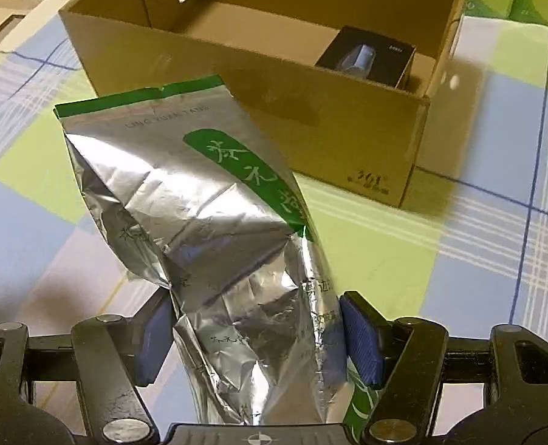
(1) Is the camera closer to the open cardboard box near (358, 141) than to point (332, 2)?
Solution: Yes
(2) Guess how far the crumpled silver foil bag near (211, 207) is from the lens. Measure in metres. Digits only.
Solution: 0.124
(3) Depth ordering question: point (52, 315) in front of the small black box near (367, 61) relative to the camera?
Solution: Yes
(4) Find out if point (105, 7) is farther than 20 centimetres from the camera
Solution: Yes
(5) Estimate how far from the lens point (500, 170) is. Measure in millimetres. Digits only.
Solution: 389
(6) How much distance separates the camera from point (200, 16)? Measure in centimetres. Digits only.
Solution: 52.3
